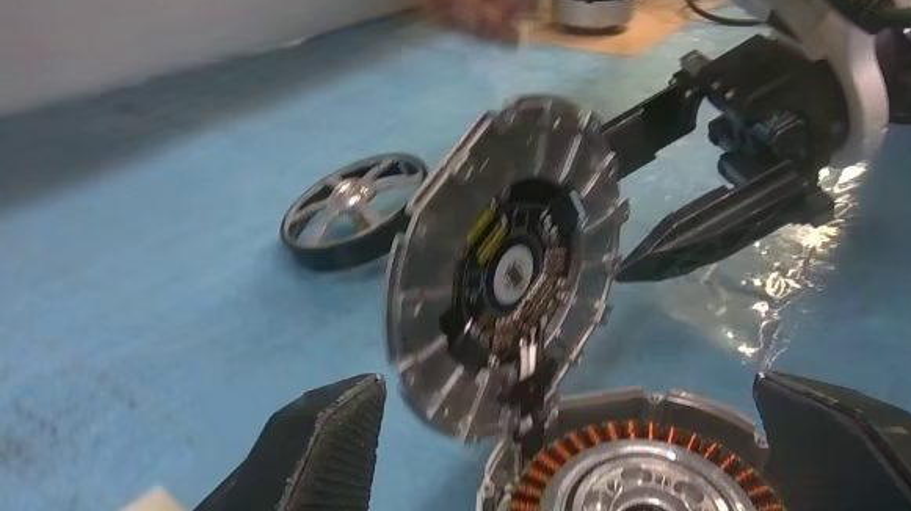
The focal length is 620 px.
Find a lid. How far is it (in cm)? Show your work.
Pixel: (504, 264)
Edges: (440, 429), (570, 103)
Apparent size = √((570 − 440)² + (429 − 103)²) = 351 px
Actual size ≈ 8.7 cm
Distance from the camera = focal length × actual size ÷ apparent size = 620 × 8.7 ÷ 351 = 15.4 cm
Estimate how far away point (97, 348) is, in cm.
27.3
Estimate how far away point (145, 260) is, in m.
0.332
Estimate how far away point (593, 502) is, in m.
0.171
